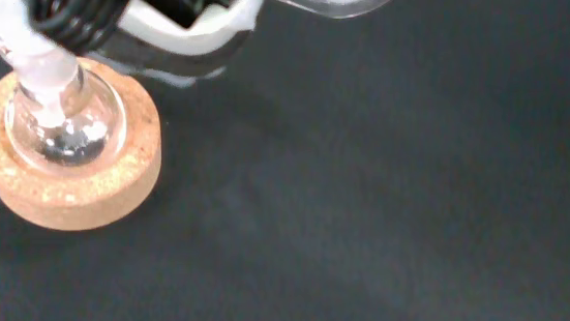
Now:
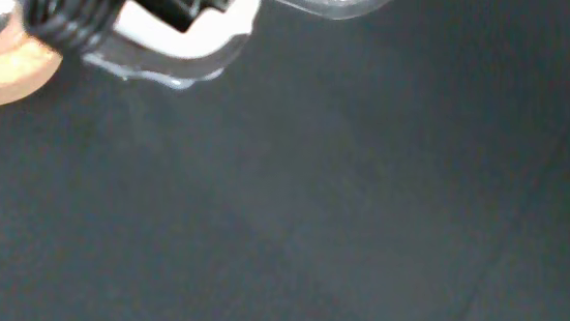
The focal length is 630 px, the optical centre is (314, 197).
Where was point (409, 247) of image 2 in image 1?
[546, 290]
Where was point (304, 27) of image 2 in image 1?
[375, 98]
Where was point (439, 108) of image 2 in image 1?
[533, 143]
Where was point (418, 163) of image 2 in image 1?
[528, 201]
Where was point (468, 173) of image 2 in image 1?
out of view
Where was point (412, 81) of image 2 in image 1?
[497, 124]
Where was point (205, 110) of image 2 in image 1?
[297, 191]
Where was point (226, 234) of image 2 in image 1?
[344, 307]
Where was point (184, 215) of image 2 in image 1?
[298, 295]
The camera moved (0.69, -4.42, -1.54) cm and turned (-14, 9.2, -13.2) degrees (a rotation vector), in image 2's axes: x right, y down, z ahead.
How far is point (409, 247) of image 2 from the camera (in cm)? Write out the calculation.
In image 1: (546, 290)
Lens distortion: small
With the camera's turn undone = (546, 290) rotated by (14, -9.2, 13.2) degrees = (426, 172)
Parallax in y = 172 - 247 = -75 px
Pixels from centre = 172 - 197 = -25 px
Depth = (focal length * move down - pixels from centre * move ahead) / parallax = (630 * (-4.42) - (-25) * (-1.54)) / (-75) = (-2784.6 - 38.5) / (-75) = -2823.1 / (-75) = 37.6 cm
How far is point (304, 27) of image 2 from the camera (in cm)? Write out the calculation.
In image 1: (375, 98)
Lens distortion: small
With the camera's turn undone = (375, 98) rotated by (14, -9.2, 13.2) degrees = (316, -61)
Parallax in y = -61 - 27 = -88 px
Pixels from centre = -61 - 197 = -258 px
Depth = (focal length * move down - pixels from centre * move ahead) / parallax = (630 * (-4.42) - (-258) * (-1.54)) / (-88) = (-2784.6 - 397.32) / (-88) = -3181.92 / (-88) = 36.2 cm
